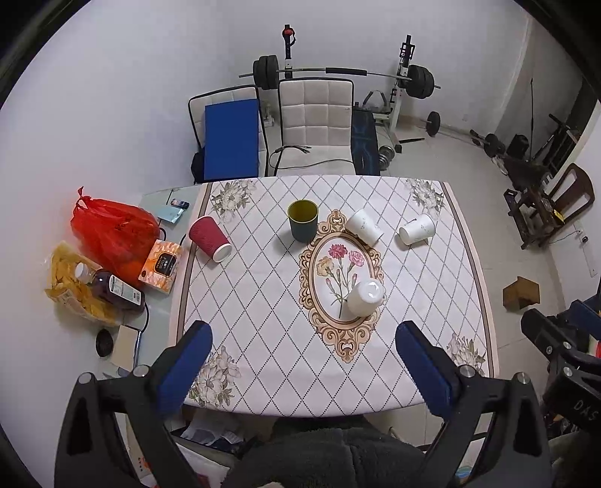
Looking at the picture, what's the actual width of the red paper cup at pixel [208, 238] (m)?
approximately 0.072 m
Can you estimate how far the white cup at pixel [366, 297] is from the barbell rack at pixel [406, 75] (m)?
approximately 2.019 m
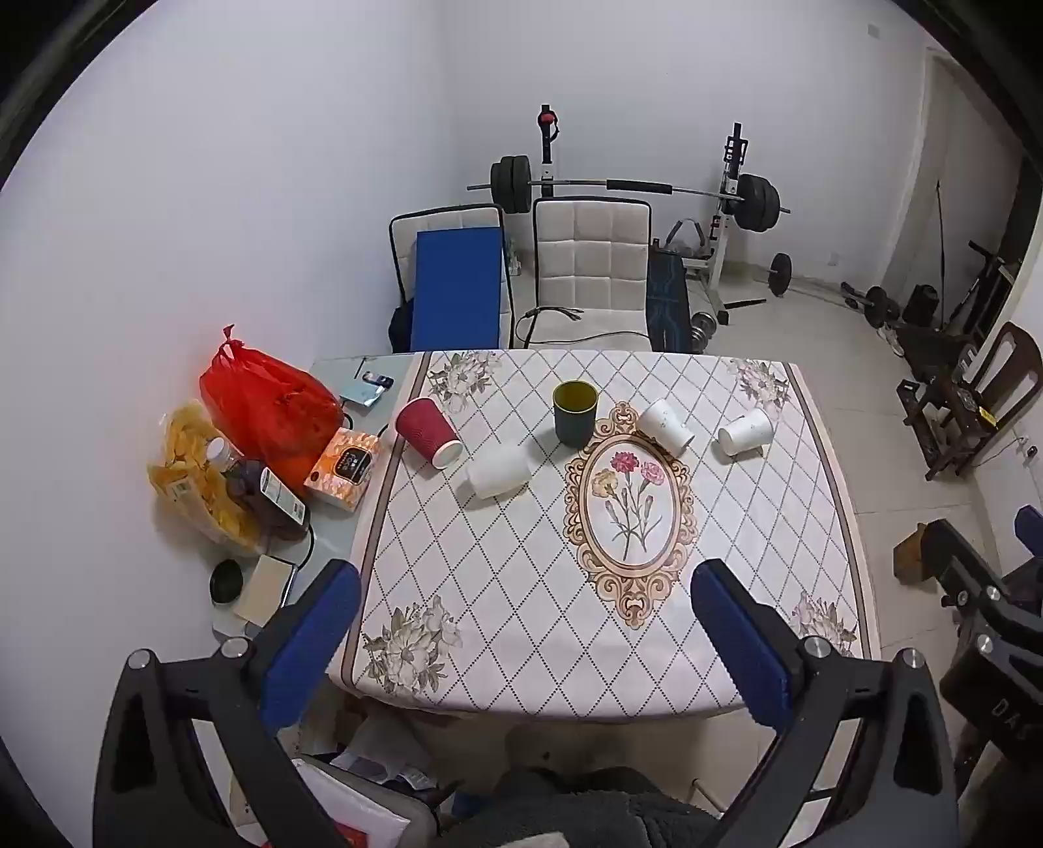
Can you estimate how far the white cup at pixel [499, 471] is from the red plastic bag at pixel [268, 405] (m)?
approximately 0.420 m
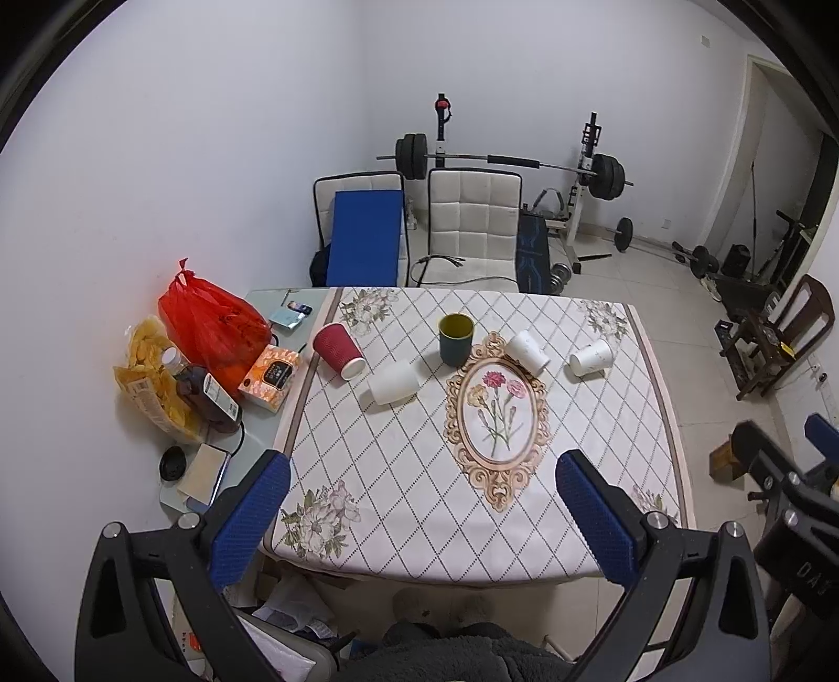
Can you estimate how far the bottle at pixel [207, 391] is from the red bag at pixel [210, 320] (m)?
approximately 0.168 m
